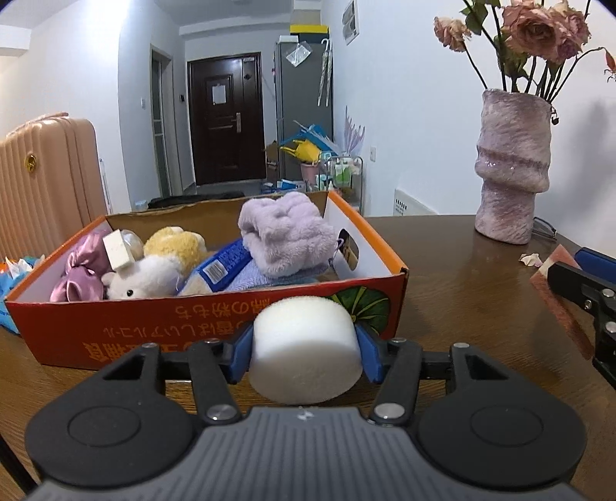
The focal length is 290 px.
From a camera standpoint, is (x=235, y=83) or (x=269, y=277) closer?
(x=269, y=277)

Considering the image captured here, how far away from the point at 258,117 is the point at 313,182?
2.403 meters

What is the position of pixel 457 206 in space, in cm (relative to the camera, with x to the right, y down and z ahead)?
(50.4, -16.9, 86.3)

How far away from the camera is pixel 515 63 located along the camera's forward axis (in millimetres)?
246

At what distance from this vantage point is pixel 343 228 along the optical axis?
31.1 cm

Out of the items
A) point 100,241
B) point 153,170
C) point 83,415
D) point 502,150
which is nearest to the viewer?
point 83,415

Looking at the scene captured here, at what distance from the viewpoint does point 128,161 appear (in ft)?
7.244

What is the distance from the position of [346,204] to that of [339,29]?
2.536 m

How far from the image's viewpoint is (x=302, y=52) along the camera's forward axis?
7.566ft

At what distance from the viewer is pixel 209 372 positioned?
0.249 feet

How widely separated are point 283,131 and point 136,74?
1.721 m

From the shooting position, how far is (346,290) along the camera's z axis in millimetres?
164

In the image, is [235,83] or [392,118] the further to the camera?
[235,83]

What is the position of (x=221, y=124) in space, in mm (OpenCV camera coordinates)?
(-1340, -2071, 4046)

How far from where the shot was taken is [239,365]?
0.099m

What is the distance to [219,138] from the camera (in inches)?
163.17

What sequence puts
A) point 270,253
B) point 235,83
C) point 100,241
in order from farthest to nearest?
point 235,83, point 100,241, point 270,253

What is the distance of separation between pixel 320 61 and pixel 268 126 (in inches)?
75.86

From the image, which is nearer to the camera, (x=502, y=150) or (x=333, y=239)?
(x=333, y=239)

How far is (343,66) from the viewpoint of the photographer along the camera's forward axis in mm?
2023

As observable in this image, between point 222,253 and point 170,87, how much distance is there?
402.0 cm

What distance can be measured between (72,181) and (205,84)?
14.579ft

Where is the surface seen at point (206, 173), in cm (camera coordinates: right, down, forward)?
(-162.4, -135.6, 436.7)
